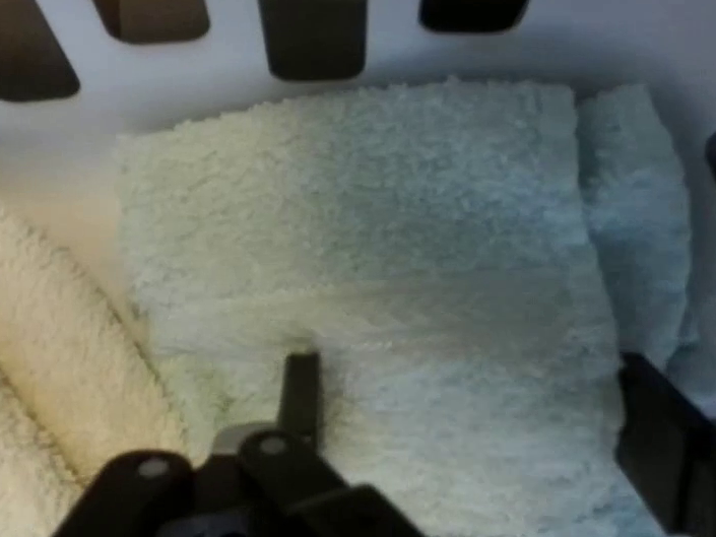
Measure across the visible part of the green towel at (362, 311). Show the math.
Physical size ≈ 11.7 cm
Opposite edges: (137, 305), (682, 320)
Size in pixels = √((682 - 137)² + (320 - 305)²) = 545 px
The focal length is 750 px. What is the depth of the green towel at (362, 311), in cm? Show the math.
Distance = focal length × physical size / size in pixels = 750 × 11.7 / 545 = 16.1 cm
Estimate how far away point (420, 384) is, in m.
0.151
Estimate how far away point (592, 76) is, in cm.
15.6
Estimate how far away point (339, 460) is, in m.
0.157
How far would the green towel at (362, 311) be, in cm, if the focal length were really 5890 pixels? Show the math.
Distance = focal length × physical size / size in pixels = 5890 × 11.7 / 545 = 126.4 cm
